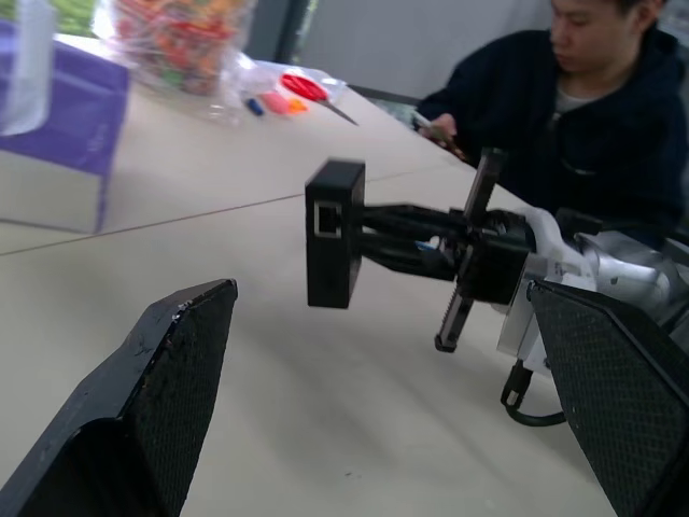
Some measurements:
From the camera's viewpoint, the farther of the surface at [463, 281] and the surface at [495, 81] is the surface at [495, 81].
Relative to the camera, the surface at [425, 473] sits at a depth of 9 inches.
From where the picture was taken, the surface at [494, 99] is about 36 inches away.
Out of the surface at [154, 365] and the surface at [505, 464], the one further from the camera is the surface at [505, 464].
As far as I can tell, the surface at [85, 238] is 11 inches from the camera.
The straight-line distance between the surface at [494, 99] and the surface at [425, 473] is 34 inches.
